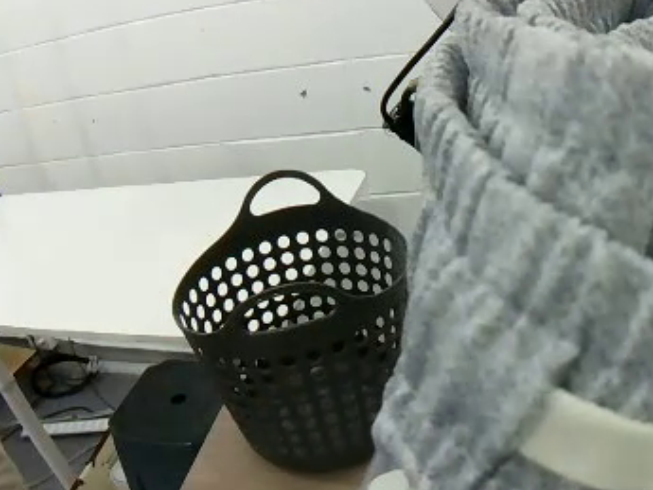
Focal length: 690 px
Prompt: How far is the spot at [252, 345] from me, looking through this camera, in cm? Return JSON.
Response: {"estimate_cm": 58}

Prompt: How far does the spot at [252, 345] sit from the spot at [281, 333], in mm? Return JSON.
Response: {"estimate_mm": 30}

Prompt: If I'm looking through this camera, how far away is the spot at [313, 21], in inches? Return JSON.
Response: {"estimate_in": 68}

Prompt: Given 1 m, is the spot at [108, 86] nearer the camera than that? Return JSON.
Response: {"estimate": false}

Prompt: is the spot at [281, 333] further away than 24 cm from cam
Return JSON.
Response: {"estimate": true}

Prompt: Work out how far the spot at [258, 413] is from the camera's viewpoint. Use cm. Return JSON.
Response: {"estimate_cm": 64}

